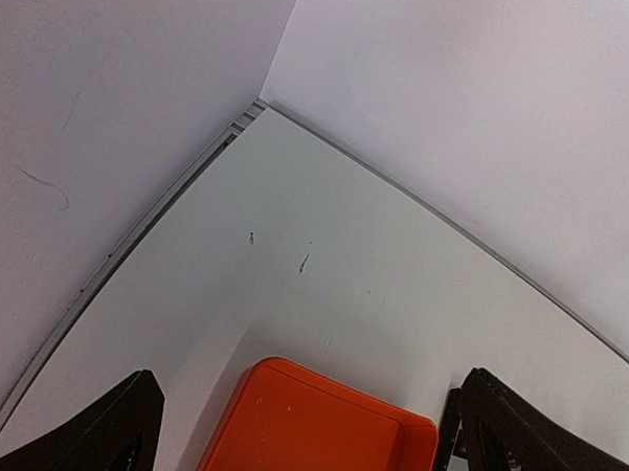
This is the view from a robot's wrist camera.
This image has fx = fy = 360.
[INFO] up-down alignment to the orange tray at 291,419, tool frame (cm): down 21
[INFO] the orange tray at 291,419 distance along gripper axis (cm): 12
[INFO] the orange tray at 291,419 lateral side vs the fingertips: left
